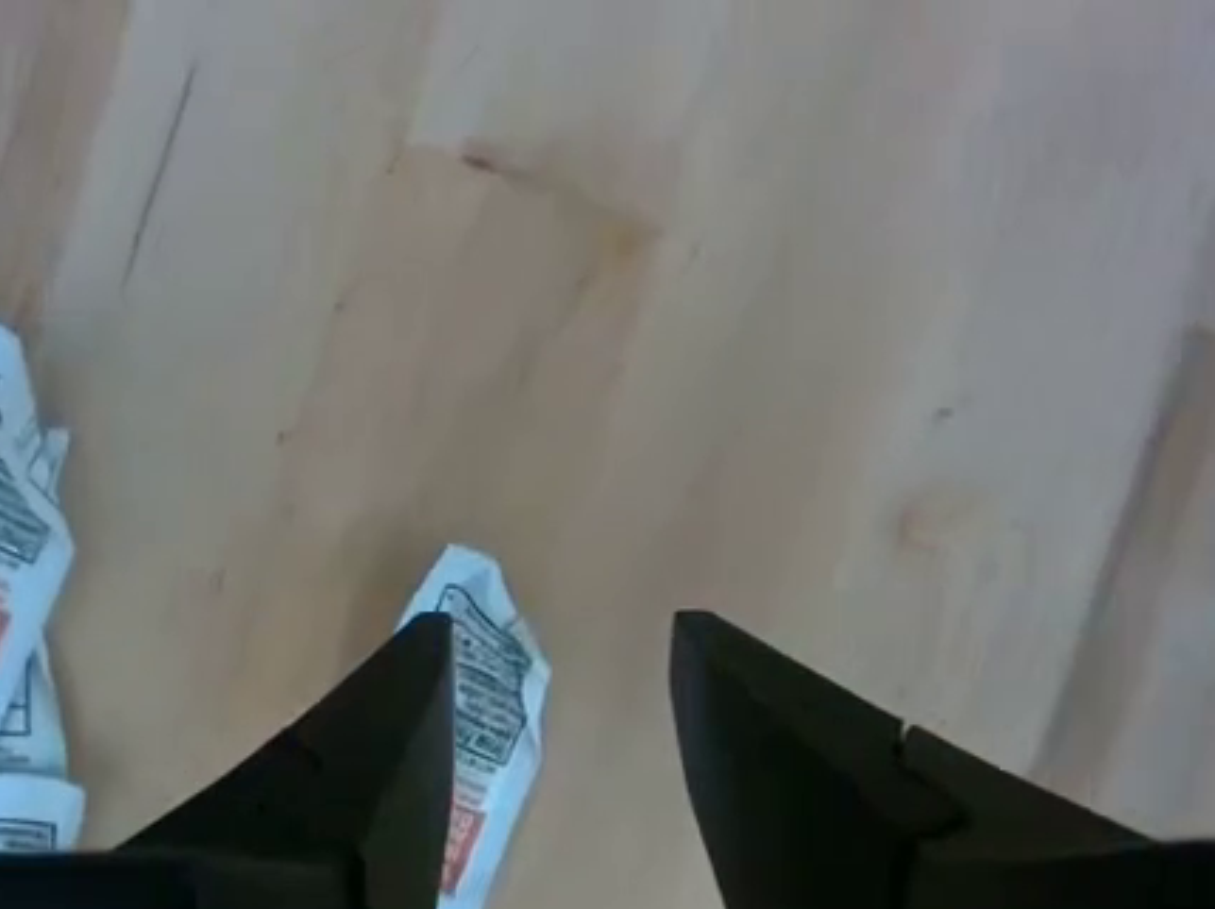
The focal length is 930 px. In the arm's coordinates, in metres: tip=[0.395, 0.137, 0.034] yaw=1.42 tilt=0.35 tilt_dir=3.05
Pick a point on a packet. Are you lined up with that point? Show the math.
Packet: at (480, 743)
Where the gripper would land: (567, 620)
Error right in the picture ≈ -0.014 m
Error up in the picture ≈ -0.020 m
Picture right, in the arm's axes = (cos(yaw), sin(yaw)) = (cos(1.42), sin(1.42)) = (0.150, 0.989)
Picture up, in the arm's axes = (-sin(yaw), cos(yaw)) = (-0.989, 0.150)
Move = error right * picture right + error up * picture up = -0.014 * (0.150, 0.989) + (-0.020) * (-0.989, 0.150) = (0.018, -0.017) m
New position = tip + move = (0.395, 0.137) + (0.018, -0.017) = (0.413, 0.120) m
Length of the move = sqrt(0.018^2 + (-0.017)^2) = 0.025 m
Lined up (within 0.02 m)? 0.025 >= 0.02, so no
